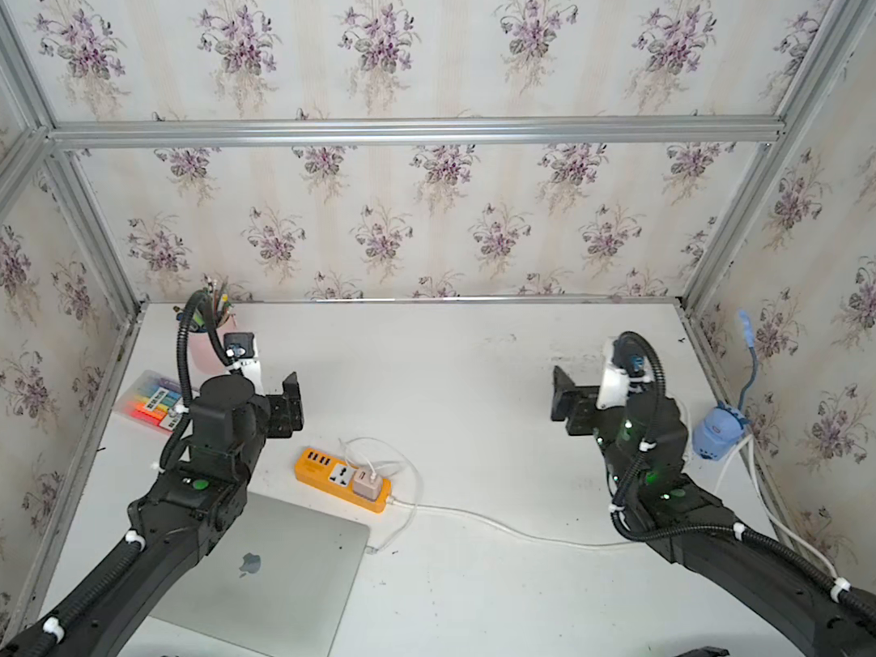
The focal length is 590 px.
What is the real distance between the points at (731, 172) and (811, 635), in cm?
83.7
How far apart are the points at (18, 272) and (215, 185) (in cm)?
34.7
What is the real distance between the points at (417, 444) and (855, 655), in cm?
65.4
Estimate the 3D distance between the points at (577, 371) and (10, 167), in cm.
98.1
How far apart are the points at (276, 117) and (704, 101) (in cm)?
69.9
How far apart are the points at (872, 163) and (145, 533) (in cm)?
103.5
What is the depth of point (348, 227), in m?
1.137
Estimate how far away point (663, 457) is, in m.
0.622
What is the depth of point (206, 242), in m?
1.142
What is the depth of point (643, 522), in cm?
63.1
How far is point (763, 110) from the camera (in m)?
0.962
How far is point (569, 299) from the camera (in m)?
1.251
